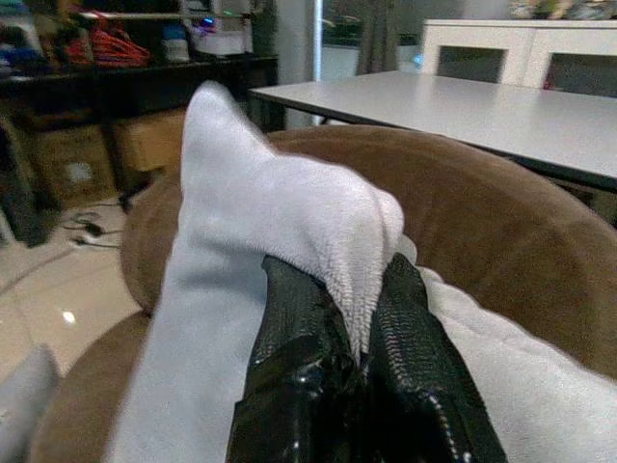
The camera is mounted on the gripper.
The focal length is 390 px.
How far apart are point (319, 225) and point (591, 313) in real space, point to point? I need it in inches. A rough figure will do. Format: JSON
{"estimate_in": 17}
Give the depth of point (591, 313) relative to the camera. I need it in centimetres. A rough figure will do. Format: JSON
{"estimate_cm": 39}
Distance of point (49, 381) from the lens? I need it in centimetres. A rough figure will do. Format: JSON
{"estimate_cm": 70}
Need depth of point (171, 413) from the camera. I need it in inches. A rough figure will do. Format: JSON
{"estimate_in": 4}
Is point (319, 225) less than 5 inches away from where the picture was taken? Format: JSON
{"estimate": true}
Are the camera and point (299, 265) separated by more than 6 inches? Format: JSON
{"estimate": false}
